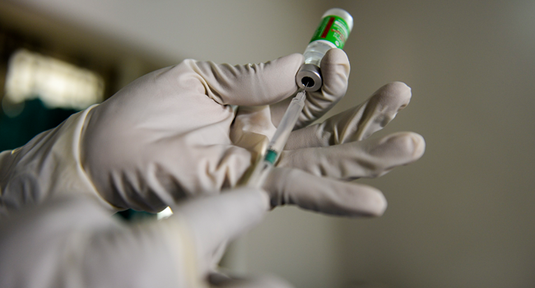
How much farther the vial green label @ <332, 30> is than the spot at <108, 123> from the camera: 5.7 centimetres.
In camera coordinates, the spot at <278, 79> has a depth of 21.6 centimetres.
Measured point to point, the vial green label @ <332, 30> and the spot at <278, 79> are 6.3 centimetres apart.
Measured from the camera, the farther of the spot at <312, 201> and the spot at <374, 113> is the spot at <374, 113>.
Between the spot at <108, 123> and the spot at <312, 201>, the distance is 11.4 centimetres.
